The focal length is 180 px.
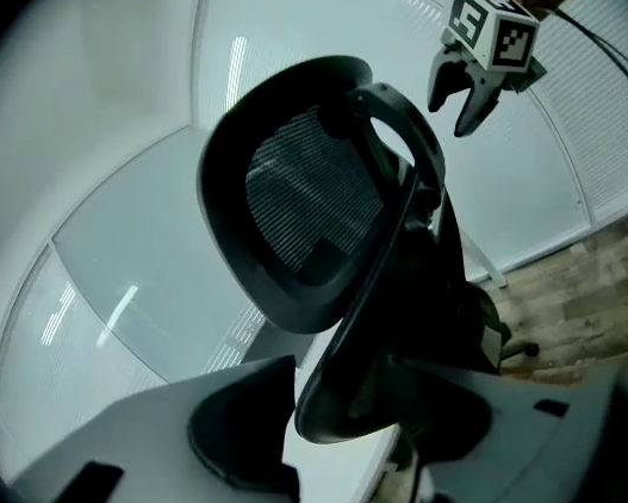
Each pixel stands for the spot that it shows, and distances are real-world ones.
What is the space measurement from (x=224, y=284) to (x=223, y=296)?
2.21 inches

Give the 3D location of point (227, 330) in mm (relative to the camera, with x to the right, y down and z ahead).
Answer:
(-391, 339, 723)

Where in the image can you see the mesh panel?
(305, 191)

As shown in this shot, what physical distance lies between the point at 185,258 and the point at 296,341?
2.169 ft

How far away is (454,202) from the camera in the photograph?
0.694 meters

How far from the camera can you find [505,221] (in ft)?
1.910

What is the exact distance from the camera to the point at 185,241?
82.1cm

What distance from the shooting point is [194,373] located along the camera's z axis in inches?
23.83

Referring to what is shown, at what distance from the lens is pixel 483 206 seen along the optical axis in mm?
621

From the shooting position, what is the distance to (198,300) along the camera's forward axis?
73.4 cm

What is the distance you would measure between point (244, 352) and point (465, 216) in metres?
1.219

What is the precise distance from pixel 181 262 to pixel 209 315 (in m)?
0.281

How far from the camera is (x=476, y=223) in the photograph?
0.685 metres

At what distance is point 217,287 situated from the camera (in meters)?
0.786

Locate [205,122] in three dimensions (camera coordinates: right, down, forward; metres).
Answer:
(-0.826, -0.965, 1.128)
